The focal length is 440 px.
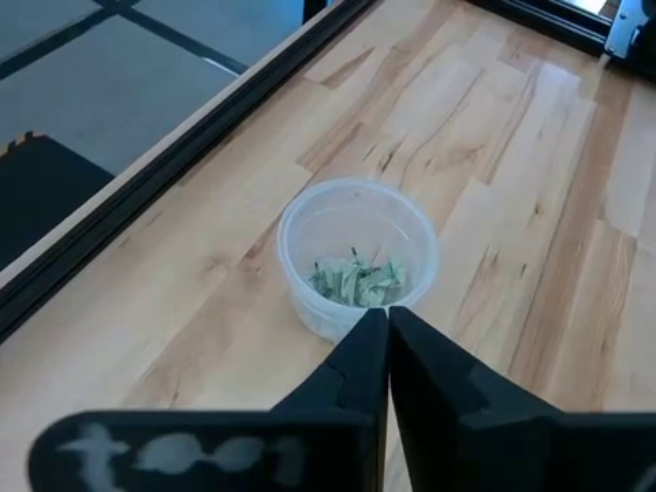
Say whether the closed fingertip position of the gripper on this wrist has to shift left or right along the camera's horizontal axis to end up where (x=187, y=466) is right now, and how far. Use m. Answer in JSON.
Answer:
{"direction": "left", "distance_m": 0.027}

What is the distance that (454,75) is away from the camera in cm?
53.8

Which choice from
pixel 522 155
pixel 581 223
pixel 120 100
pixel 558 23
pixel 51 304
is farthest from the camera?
pixel 120 100

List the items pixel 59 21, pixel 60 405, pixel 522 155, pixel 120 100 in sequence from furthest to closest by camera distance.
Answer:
pixel 59 21, pixel 120 100, pixel 522 155, pixel 60 405

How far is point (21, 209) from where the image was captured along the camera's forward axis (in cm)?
139.9

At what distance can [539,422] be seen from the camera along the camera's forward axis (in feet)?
0.128

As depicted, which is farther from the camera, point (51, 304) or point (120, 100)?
point (120, 100)

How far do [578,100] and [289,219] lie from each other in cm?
45.3

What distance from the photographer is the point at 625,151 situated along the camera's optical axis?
49.7cm

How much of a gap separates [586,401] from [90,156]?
1625mm

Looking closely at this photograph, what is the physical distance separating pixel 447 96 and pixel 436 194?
156 millimetres

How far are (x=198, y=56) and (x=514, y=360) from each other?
75.21 inches

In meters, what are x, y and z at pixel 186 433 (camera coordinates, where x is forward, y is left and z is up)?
(0.035, 0.011, -0.015)

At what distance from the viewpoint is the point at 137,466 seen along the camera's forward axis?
0.036m

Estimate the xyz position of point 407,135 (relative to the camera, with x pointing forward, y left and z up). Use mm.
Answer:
(470, -86, 117)

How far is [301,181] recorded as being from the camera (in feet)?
1.381

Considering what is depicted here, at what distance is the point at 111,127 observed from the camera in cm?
161.8

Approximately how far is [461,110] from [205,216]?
31.4 centimetres

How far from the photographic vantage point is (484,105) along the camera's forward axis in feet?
1.682

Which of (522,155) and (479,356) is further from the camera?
(522,155)

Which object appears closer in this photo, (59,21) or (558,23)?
(558,23)

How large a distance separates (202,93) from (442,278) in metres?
1.625

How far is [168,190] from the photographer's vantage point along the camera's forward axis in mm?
399

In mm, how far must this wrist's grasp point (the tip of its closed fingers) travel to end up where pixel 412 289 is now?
194

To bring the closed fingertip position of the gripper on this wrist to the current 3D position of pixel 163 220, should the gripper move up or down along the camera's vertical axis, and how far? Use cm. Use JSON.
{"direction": "up", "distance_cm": 4.2}

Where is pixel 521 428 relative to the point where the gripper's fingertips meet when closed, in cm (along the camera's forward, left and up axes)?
(-6.6, -0.3, 0.2)

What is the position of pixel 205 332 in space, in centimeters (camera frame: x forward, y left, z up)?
(33.1, 9.0, -6.4)
